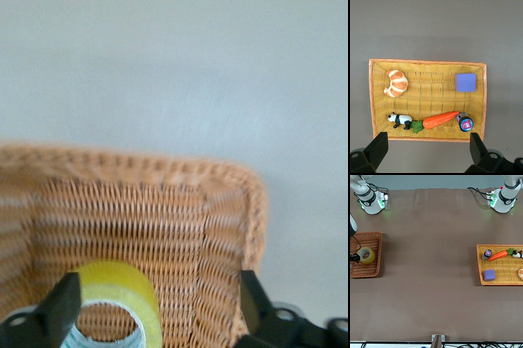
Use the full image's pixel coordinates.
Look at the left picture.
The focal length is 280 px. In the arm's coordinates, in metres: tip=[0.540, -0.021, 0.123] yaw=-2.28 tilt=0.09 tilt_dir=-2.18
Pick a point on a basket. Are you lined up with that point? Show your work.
Basket: pixel (162, 174)
Going straight down, the gripper lands at: (156, 223)
Offset right in the image ≈ 0.005 m
Offset up in the image ≈ 0.052 m
Image right, in the arm's axes = (cos(yaw), sin(yaw)) = (cos(-2.28), sin(-2.28)) = (-0.651, -0.759)
Image up, in the arm's axes = (-sin(yaw), cos(yaw)) = (0.759, -0.651)
Move = offset right × image right + offset up × image up = 0.005 × (-0.651, -0.759) + 0.052 × (0.759, -0.651) = (0.036, -0.038) m
New position = tip + move = (0.540, -0.021) + (0.036, -0.038) = (0.576, -0.059) m
Distance to move = √(0.036² + (-0.038)²) = 0.052 m
Lined up (within 0.02 m)? 0.052 ≥ 0.02, so no
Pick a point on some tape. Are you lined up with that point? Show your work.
Tape: pixel (118, 298)
Going straight down, the gripper lands at: (156, 223)
Offset right in the image ≈ -0.034 m
Offset up in the image ≈ -0.051 m
Image right, in the arm's axes = (cos(yaw), sin(yaw)) = (cos(-2.28), sin(-2.28)) = (-0.651, -0.759)
Image up, in the arm's axes = (-sin(yaw), cos(yaw)) = (0.759, -0.651)
Move = offset right × image right + offset up × image up = -0.034 × (-0.651, -0.759) + (-0.051) × (0.759, -0.651) = (-0.017, 0.059) m
New position = tip + move = (0.540, -0.021) + (-0.017, 0.059) = (0.523, 0.038) m
Distance to move = √((-0.017)² + 0.059²) = 0.061 m
Lined up (within 0.02 m)? 0.061 ≥ 0.02, so no
